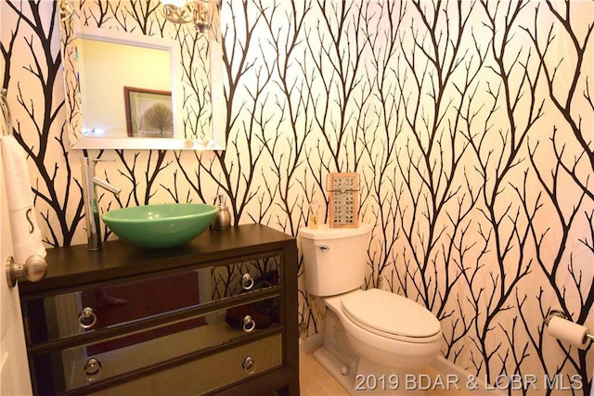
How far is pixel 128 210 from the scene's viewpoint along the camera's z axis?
1.26m

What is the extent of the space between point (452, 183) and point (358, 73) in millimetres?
847

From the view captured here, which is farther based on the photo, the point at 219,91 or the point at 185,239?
the point at 219,91

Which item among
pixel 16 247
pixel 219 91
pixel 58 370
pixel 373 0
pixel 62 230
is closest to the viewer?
pixel 16 247

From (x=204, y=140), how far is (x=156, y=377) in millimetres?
980

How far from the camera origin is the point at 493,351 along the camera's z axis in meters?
1.42

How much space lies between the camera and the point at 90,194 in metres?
1.15

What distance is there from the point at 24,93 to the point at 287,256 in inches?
45.6

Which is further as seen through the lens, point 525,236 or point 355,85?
point 355,85

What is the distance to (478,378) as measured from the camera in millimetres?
1493

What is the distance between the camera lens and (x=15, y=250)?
665 mm

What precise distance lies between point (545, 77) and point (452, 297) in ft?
3.42

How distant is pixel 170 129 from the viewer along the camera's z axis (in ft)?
4.60

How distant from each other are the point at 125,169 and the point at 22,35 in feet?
1.87

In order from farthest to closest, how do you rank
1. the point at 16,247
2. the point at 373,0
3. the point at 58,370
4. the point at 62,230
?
the point at 373,0 > the point at 62,230 > the point at 58,370 > the point at 16,247

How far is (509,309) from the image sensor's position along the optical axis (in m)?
1.35

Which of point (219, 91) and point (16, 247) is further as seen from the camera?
point (219, 91)

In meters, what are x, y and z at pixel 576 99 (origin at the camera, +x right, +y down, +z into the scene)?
(0.97, -0.34, 1.09)

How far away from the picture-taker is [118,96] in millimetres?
1294

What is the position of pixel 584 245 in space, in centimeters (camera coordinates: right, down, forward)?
(102, 17, 111)

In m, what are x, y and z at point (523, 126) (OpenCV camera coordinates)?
(0.90, -0.28, 1.24)

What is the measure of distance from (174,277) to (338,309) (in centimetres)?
85

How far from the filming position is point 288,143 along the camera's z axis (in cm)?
170
